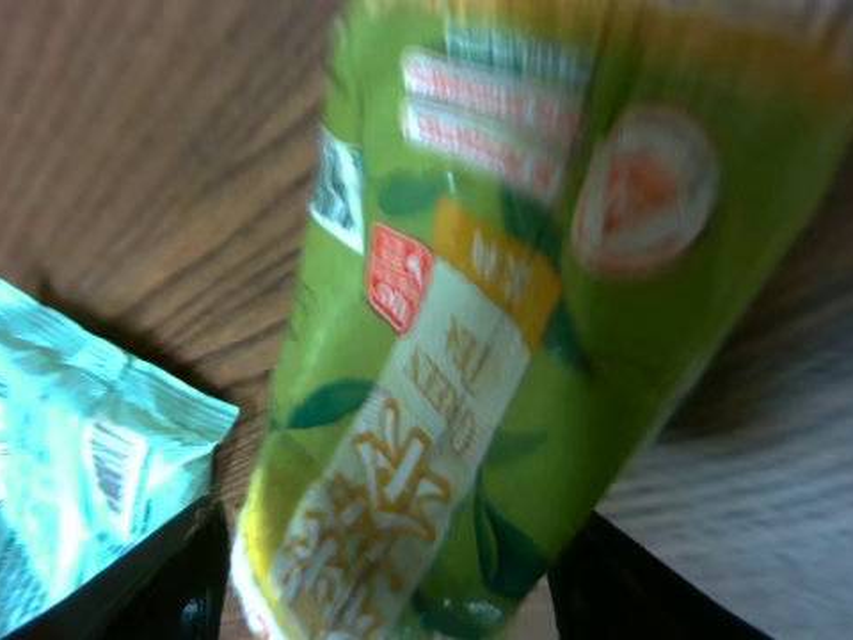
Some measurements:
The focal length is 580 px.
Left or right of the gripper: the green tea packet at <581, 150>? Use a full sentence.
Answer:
For alignment with the green tea packet at <581, 150>, the direction of travel is right.
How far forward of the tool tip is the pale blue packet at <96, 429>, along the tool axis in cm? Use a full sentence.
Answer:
The approach depth from the fingertips to the pale blue packet at <96, 429> is about 4.6 cm.
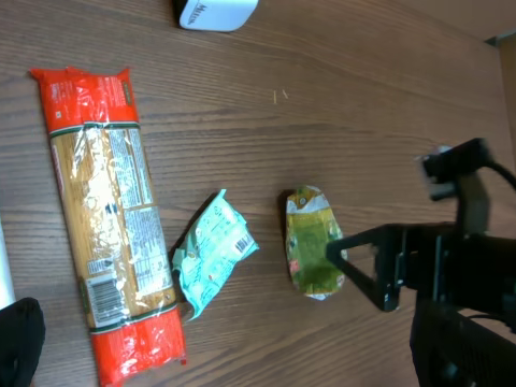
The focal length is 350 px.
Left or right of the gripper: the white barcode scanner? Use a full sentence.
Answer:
For alignment with the white barcode scanner, the direction of travel is left.
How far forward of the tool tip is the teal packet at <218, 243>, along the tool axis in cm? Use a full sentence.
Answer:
The approach depth from the fingertips to the teal packet at <218, 243> is about 24.3 cm.
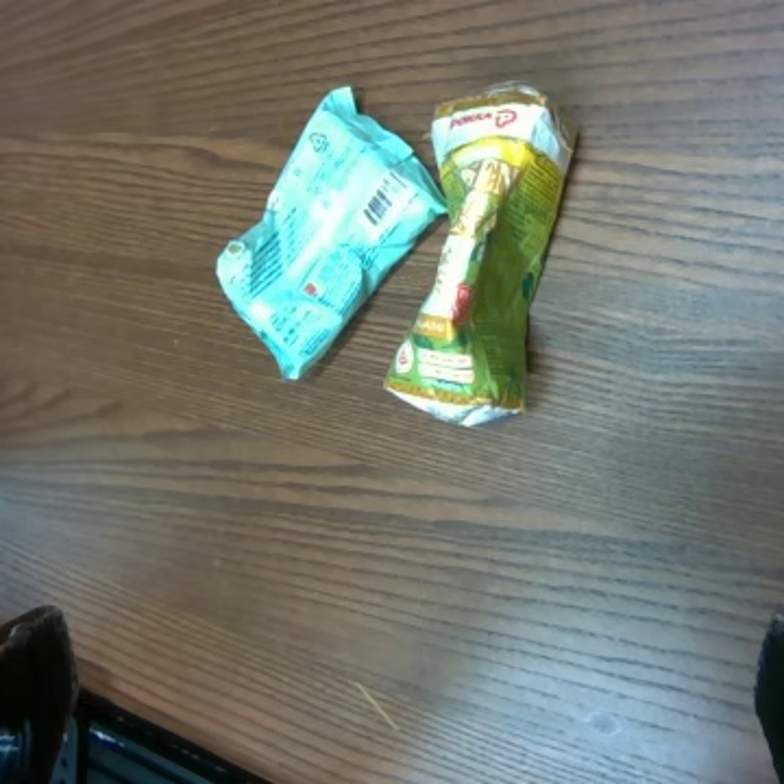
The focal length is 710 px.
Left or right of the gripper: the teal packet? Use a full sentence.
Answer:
For alignment with the teal packet, the direction of travel is left.
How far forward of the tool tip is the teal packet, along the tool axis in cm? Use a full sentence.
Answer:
The approach depth from the fingertips to the teal packet is about 26.8 cm.
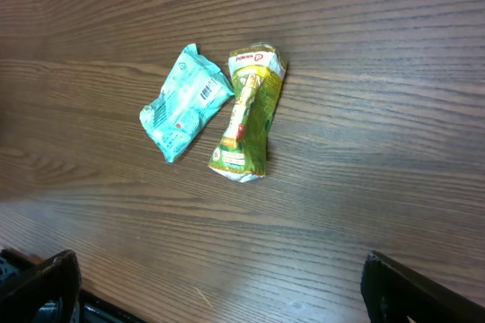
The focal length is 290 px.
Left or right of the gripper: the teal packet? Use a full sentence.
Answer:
For alignment with the teal packet, the direction of travel is left.
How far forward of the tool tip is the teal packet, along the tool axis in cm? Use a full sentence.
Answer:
The approach depth from the fingertips to the teal packet is about 26.8 cm.
